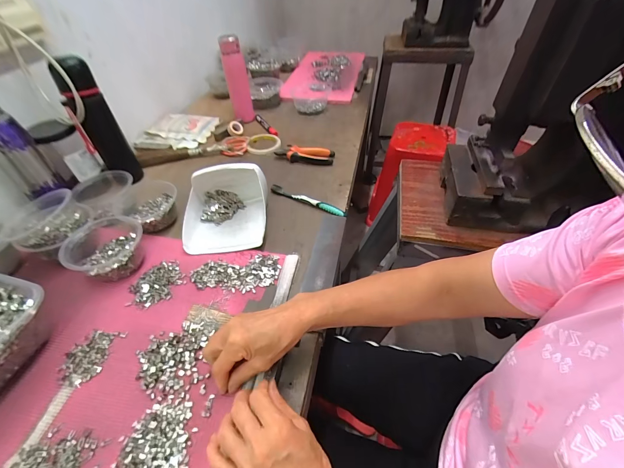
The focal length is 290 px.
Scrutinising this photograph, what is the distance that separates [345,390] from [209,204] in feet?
1.466

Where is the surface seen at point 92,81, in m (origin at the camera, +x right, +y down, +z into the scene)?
(-0.428, -0.297, 0.565)

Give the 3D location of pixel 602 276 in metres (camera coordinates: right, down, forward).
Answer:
(0.228, 0.034, 0.228)

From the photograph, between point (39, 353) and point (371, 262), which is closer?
point (39, 353)

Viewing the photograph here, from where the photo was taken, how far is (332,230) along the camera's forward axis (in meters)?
0.551

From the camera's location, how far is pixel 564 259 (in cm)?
26.8

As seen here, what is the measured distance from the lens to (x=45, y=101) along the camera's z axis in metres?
0.559

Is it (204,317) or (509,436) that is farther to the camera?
(204,317)

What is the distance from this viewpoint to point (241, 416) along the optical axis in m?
0.285

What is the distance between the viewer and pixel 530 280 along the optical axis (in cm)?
29.0

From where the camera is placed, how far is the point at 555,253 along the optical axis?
0.906 feet

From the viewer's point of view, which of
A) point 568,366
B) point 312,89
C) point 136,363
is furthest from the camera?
point 312,89

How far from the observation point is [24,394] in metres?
0.361

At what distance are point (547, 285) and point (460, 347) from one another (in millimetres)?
611

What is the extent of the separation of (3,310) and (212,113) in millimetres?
864

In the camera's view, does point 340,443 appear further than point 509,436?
Yes

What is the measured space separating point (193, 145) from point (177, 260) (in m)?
0.436

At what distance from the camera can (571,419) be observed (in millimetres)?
202

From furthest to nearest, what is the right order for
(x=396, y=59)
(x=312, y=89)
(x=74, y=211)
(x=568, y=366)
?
1. (x=396, y=59)
2. (x=312, y=89)
3. (x=74, y=211)
4. (x=568, y=366)

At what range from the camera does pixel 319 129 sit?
81.9 cm

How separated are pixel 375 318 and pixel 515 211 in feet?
1.286

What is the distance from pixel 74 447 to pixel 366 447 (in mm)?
444

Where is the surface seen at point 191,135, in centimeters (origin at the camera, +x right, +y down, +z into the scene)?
(-34.2, -28.0, 82.4)
